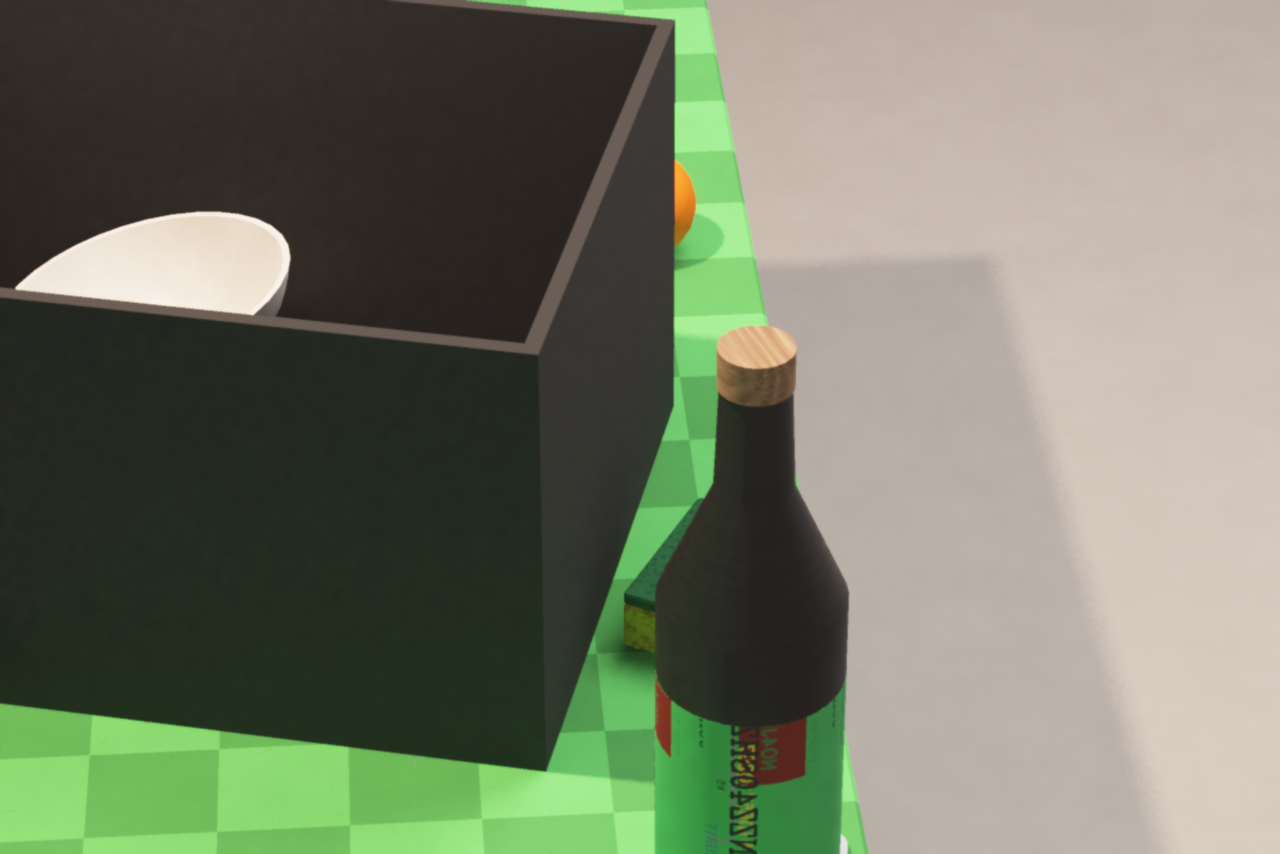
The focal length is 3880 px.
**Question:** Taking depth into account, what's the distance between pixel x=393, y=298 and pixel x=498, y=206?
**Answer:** Somewhere around 8 centimeters.

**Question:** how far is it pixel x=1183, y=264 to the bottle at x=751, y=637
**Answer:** Looks like 197 centimeters.

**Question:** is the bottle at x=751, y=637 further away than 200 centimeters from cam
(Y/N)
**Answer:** N.

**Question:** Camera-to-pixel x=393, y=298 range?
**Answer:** Around 195 centimeters.

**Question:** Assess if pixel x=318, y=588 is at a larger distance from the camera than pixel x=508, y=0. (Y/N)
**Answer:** N.

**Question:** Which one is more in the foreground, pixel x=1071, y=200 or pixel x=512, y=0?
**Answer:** I'd say pixel x=512, y=0.

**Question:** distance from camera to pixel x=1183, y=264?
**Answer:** About 340 centimeters from the camera.

